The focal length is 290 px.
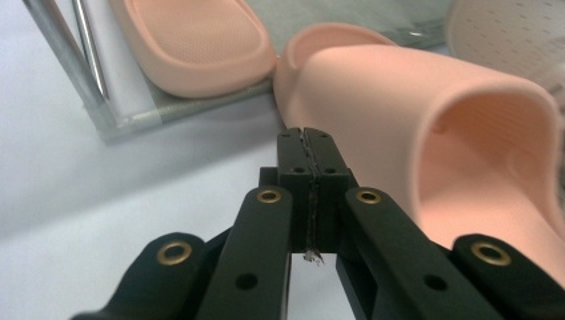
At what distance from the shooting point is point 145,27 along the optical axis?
0.608ft

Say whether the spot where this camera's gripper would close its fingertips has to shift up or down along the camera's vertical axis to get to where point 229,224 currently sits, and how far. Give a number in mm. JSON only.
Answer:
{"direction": "down", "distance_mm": 26}

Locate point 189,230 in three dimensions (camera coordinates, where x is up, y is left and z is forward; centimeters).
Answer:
(-3.6, 4.8, 14.8)

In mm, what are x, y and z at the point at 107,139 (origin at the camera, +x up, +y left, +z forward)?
(13, 105, 172)

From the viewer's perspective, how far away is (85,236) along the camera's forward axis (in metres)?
0.141

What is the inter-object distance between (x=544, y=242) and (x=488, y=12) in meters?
0.131

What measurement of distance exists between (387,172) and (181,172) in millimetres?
112

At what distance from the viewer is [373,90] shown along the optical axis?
12.0 cm

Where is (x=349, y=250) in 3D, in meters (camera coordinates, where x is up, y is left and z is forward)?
(-0.024, -0.018, 0.078)

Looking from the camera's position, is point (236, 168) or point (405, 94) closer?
point (405, 94)

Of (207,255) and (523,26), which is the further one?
(523,26)

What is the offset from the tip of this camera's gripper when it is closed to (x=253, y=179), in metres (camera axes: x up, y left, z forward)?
(-0.004, 0.026, 0.056)

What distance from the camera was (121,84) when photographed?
199mm

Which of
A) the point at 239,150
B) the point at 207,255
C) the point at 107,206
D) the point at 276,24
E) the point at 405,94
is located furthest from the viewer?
the point at 276,24

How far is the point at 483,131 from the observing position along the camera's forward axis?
0.486ft

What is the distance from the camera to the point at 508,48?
0.536ft

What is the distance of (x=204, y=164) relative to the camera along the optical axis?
0.561 feet

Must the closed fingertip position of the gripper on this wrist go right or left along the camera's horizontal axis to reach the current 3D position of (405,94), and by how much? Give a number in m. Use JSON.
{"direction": "right", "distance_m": 0.036}

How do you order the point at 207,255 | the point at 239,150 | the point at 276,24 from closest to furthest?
1. the point at 207,255
2. the point at 239,150
3. the point at 276,24

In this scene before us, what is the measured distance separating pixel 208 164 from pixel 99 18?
17.9 cm

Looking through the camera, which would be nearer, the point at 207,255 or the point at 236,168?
the point at 207,255

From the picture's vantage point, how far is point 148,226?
0.147 m

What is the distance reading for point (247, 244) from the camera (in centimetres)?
6.1

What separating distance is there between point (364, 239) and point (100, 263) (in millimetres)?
129

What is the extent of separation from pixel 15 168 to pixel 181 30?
0.403 ft

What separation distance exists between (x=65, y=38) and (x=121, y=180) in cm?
7.4

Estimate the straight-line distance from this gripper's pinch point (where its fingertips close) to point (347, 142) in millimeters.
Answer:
25
